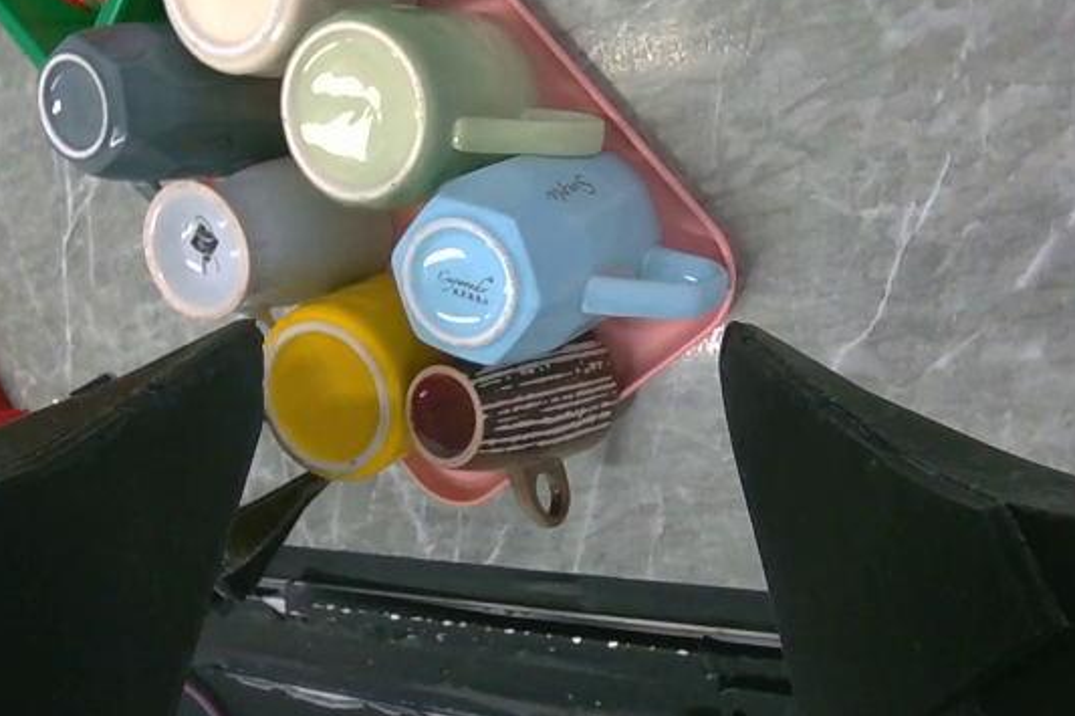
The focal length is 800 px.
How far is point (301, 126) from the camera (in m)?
0.329
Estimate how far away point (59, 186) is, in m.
0.549
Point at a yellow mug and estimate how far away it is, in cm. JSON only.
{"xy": [345, 353], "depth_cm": 34.6}
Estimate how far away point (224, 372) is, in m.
0.130
